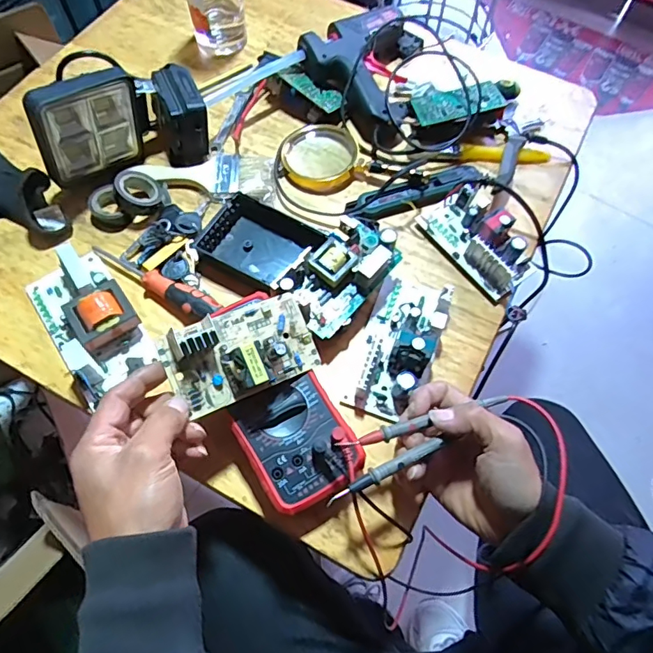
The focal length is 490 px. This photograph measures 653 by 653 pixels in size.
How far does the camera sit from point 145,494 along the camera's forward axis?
0.994 ft

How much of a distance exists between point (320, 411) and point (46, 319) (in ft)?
0.962

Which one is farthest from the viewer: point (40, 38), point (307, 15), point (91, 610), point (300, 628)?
point (40, 38)

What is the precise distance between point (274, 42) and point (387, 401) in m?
0.521

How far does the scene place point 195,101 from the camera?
52.2cm

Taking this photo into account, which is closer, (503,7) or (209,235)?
(209,235)

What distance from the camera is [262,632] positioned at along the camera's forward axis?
443 millimetres

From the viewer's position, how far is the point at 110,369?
464 millimetres

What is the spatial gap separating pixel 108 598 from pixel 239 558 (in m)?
0.201

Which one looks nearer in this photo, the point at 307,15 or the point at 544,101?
the point at 544,101

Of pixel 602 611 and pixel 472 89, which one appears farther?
pixel 472 89

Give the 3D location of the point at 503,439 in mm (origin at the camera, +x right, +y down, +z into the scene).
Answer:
(131, 84, 359)

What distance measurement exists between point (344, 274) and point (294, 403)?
13.5 centimetres

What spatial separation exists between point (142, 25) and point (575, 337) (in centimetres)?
109.7

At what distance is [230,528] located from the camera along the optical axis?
477mm

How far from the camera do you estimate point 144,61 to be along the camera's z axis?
645 millimetres

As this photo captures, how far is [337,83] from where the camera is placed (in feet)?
1.988

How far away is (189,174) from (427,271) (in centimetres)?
28.9

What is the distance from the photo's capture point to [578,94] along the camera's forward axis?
2.071 feet

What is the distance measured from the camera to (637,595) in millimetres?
325

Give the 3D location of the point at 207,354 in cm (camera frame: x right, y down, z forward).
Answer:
(-9.5, 2.3, 39.1)

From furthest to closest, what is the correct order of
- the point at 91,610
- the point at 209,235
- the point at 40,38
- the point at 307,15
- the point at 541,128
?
the point at 40,38 → the point at 307,15 → the point at 541,128 → the point at 209,235 → the point at 91,610

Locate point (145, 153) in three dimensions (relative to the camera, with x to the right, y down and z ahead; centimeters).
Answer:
(-21.5, -20.6, 58.0)
